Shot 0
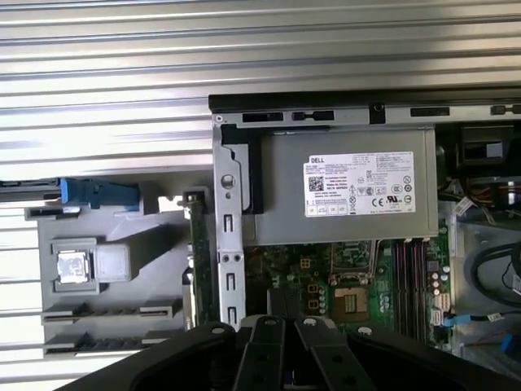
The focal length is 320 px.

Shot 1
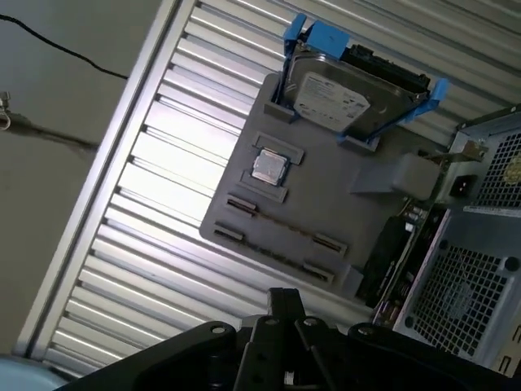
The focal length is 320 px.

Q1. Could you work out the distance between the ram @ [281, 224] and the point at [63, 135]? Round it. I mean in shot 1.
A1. Around 108 centimetres.

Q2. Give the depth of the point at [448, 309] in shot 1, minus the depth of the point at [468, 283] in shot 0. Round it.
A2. -11 centimetres.

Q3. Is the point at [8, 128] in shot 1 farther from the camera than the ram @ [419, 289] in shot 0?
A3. Yes.

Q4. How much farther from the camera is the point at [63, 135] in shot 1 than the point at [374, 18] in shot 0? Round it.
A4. 75 centimetres.

